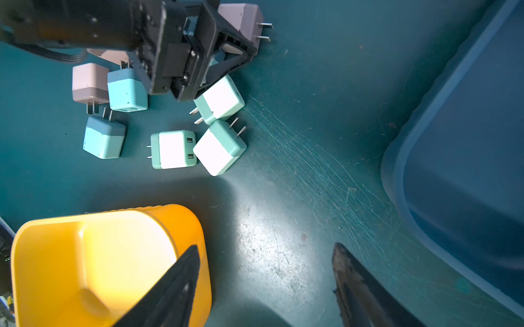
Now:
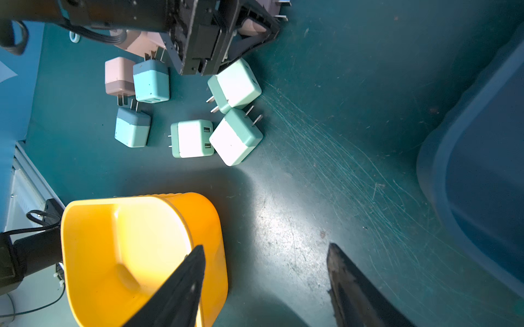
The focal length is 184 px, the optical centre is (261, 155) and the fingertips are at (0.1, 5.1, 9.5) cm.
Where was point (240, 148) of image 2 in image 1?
[225, 158]
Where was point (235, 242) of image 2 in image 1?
[218, 252]
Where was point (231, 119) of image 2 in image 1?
[215, 130]
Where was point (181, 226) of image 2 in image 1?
[165, 238]
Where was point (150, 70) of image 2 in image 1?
[128, 78]
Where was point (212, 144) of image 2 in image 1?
[195, 154]
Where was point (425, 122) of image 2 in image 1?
[386, 134]
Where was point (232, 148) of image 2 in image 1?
[217, 159]
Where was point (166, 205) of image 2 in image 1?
[149, 218]
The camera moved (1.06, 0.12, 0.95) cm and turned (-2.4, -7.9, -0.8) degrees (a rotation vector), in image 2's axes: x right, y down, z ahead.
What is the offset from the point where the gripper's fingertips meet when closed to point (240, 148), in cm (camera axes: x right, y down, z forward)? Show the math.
Same point in image 1: (225, 158)
Lens distortion: small
With the camera's turn undone = (225, 158) rotated by (2.4, 7.9, 0.8) degrees = (251, 150)
Parallax in x = 251 - 240 = 11 px
Pixels from centre = 251 - 261 = -10 px
Depth = (focal length * move right - pixels from centre * move ahead) / parallax = (184 * 1.06 - (-10) * 0.95) / 11 = (195.04 - (-9.5)) / 11 = 204.54 / 11 = 18.6 cm
Right of the camera = (x - centre x) * depth / focal length = (240 - 261) * 18.6 / 184 = -2.1 cm
Down from the camera = (y - centre y) * depth / focal length = (148 - 155) * 18.6 / 184 = -0.7 cm
From the fingertips = (right, down, depth) - fingertips = (-2.1, -0.7, 18.6) - (0.1, 5.1, 9.5) = (-2.2, -5.8, 9.1) cm
Would closing now pinch that exact spot? no
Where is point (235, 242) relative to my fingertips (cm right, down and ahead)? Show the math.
Same point in image 1: (218, 252)
Lens distortion: small
With the camera's turn undone = (218, 252) rotated by (2.4, 7.9, 0.8) degrees = (243, 240)
Parallax in x = 243 - 235 = 8 px, too small to triangulate
Estimated depth: about 22.5 cm
Right of the camera: about -3.3 cm
Down from the camera: about 9.9 cm
From the fingertips = (right, down, depth) - fingertips = (-3.3, 9.9, 22.5) - (0.1, 5.1, 9.5) = (-3.4, 4.8, 13.0) cm
Would closing now pinch that exact spot? no
